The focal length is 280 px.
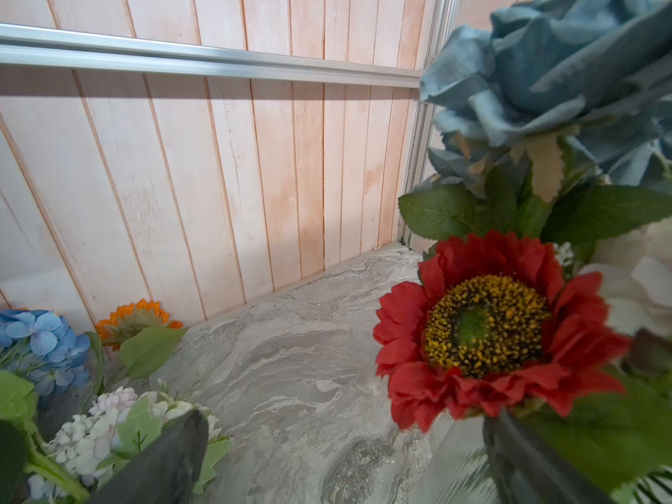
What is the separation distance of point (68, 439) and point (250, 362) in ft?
0.68

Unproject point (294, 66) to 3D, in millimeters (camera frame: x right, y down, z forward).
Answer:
(-62, -259, 430)

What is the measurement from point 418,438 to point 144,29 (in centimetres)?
57.9

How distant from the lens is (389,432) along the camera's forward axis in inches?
13.92

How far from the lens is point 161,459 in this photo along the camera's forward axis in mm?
72

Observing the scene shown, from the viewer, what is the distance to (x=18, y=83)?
308 millimetres

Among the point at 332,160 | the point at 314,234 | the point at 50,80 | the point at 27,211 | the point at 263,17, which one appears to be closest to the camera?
the point at 50,80

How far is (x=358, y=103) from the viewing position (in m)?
0.58

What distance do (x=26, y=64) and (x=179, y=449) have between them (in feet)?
1.28

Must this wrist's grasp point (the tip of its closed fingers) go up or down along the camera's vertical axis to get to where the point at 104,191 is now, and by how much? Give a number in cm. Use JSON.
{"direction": "up", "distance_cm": 12.8}

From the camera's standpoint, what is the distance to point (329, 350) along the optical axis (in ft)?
1.51

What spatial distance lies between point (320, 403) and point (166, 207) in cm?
35.2

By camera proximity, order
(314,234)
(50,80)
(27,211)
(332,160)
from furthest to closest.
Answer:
(314,234)
(332,160)
(27,211)
(50,80)

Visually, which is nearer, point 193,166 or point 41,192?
point 41,192

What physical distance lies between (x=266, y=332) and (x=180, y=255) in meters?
0.18

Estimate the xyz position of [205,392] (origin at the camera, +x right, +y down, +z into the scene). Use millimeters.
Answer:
(-182, 183, 393)

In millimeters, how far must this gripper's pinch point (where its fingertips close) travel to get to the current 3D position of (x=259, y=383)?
355

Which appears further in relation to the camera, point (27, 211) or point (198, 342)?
point (198, 342)

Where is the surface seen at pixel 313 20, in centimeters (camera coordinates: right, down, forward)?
(-3.6, -35.3, 47.1)

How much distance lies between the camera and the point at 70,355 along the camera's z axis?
1.125ft

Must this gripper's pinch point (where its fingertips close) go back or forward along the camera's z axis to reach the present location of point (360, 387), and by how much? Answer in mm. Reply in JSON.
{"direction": "forward", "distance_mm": 313}

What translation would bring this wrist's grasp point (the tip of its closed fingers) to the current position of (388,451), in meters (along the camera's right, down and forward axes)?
(0.062, 0.173, 0.243)

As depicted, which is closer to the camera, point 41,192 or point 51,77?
point 51,77

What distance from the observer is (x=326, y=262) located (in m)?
0.69

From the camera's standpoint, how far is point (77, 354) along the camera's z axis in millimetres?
349

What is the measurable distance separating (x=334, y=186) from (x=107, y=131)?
1.255 feet

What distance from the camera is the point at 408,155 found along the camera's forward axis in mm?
733
